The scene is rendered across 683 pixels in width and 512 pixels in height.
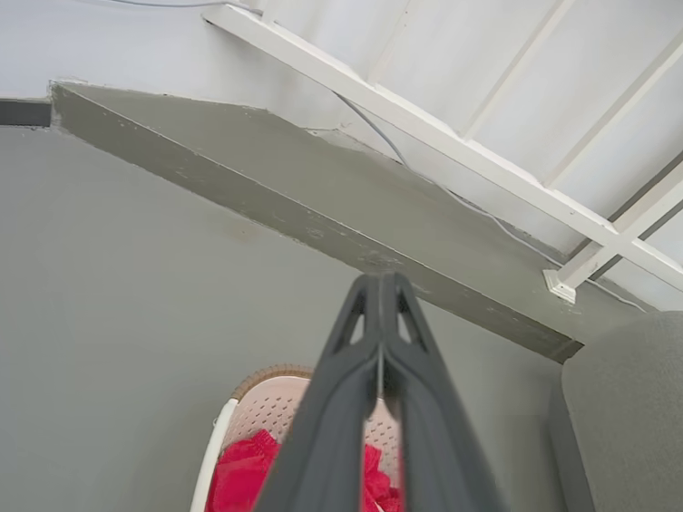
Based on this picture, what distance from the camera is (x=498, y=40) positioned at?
86.2 centimetres

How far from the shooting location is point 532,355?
0.851 meters

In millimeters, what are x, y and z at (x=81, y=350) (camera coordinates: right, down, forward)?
(-283, 103, 488)

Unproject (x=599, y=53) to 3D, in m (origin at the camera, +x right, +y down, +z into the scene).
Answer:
(0.511, -0.403, 0.844)

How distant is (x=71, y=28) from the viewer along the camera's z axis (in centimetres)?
59.5

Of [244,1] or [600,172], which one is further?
[600,172]

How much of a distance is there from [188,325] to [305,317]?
0.551 feet

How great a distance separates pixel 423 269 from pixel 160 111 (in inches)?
19.83

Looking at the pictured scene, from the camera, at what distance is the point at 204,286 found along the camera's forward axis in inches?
24.37

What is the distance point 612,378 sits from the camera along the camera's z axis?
23.05 inches

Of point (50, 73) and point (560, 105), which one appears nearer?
point (50, 73)

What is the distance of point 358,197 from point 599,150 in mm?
578

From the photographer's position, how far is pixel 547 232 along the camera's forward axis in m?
1.045

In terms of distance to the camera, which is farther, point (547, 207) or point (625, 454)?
point (547, 207)

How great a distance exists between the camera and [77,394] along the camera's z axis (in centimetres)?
45.8

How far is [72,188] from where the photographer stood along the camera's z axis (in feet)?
2.055

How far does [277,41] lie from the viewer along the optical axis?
0.692 m

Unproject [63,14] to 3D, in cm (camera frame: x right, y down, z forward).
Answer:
(-35.8, -31.2, 57.7)

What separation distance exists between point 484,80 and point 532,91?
0.346 ft

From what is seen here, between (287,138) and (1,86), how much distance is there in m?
0.433

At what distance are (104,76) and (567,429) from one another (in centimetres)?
86.4
